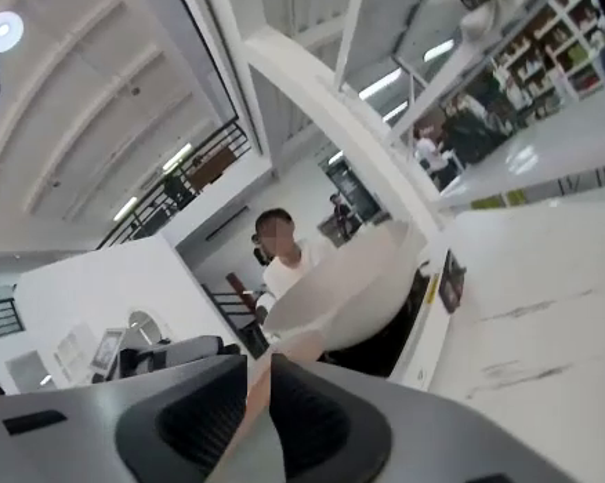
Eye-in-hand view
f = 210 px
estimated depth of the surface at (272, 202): 456.9 cm
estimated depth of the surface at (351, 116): 112.6 cm
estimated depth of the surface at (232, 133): 361.7 cm
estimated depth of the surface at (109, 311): 186.6 cm
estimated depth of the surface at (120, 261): 195.4 cm
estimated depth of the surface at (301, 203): 465.9 cm
